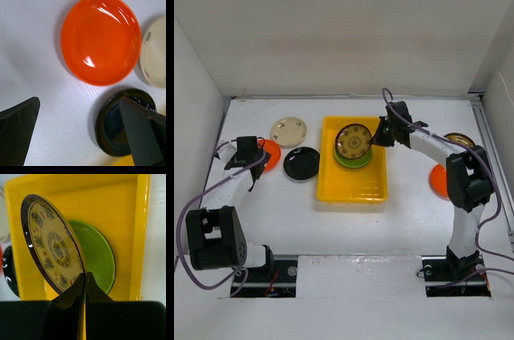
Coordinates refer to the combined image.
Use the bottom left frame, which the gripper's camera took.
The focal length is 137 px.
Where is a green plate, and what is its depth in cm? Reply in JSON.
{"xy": [99, 257], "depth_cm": 22.6}
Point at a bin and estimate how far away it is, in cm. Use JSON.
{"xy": [143, 226], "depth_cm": 13.9}
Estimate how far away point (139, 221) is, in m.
0.14
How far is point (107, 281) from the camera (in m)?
0.22
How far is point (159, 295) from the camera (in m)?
0.20
